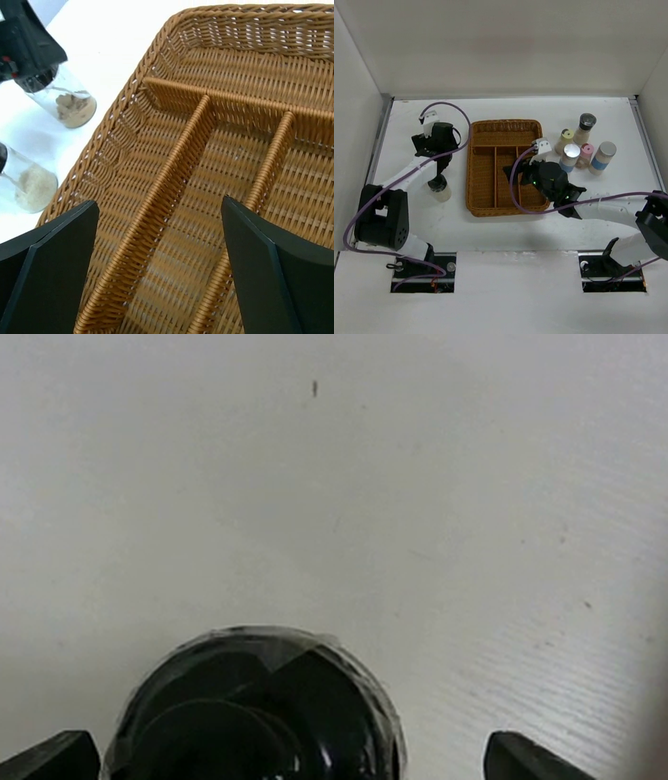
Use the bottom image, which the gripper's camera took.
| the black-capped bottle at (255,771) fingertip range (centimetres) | 4 |
